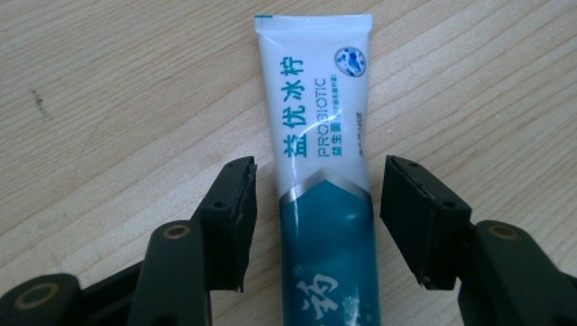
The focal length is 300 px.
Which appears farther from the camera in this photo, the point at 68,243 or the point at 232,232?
the point at 68,243

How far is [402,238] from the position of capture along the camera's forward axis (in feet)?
0.276

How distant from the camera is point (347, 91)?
106mm

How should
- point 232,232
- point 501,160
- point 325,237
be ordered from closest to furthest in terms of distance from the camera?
point 232,232 < point 325,237 < point 501,160

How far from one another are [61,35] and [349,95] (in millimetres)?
126

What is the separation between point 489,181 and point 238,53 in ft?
0.375

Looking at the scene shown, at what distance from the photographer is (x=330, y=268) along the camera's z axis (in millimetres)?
92

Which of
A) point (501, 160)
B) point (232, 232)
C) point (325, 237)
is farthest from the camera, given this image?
point (501, 160)

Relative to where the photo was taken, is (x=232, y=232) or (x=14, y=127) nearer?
(x=232, y=232)

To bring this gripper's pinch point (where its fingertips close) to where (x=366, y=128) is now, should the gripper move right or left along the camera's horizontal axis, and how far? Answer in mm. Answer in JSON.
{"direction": "right", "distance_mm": 22}

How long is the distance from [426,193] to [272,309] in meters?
0.075

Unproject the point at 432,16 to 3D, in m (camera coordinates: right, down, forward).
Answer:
(0.061, -0.062, 0.124)

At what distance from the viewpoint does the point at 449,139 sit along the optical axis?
11.8 cm

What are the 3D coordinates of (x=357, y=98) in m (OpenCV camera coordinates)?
(0.025, -0.023, 0.107)

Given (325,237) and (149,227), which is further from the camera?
(149,227)

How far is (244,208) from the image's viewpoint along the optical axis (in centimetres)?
7.8

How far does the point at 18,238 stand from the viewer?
4.66 inches

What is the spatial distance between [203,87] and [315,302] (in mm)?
92

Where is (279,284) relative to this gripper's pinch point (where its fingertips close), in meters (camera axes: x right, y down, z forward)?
(-0.014, 0.041, 0.002)

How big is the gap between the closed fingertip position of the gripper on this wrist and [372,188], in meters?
0.024

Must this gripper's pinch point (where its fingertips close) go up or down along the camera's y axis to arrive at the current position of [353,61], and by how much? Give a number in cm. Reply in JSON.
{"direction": "up", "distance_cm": 4.4}

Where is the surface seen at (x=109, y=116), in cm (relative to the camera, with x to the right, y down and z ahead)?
(-7.4, -1.9, 12.3)

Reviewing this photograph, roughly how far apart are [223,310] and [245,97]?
0.085m

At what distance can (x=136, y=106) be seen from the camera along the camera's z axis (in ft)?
0.403

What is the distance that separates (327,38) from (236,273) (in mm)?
89

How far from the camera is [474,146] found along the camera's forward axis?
4.64 inches

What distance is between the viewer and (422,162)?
118 millimetres
